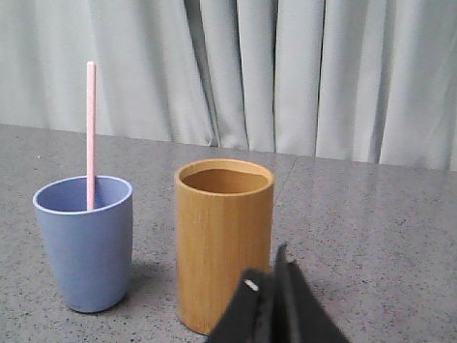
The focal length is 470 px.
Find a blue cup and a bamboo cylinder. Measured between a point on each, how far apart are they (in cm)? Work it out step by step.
Blue cup: at (88, 242), depth ≈ 38.3 cm
Bamboo cylinder: at (232, 209), depth ≈ 35.2 cm
Difference across the image ≈ 12.1 cm
Depth difference = 38.3 − 35.2 = 3.1 cm
Straight-line distance = √(difference across the image² + depth difference²) = √(12.1² + 3.1²) = 12.5 cm
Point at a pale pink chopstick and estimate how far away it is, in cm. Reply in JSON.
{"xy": [90, 122], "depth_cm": 41.5}
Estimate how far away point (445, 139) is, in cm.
77.2
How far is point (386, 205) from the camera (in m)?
0.649
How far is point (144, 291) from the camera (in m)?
0.452
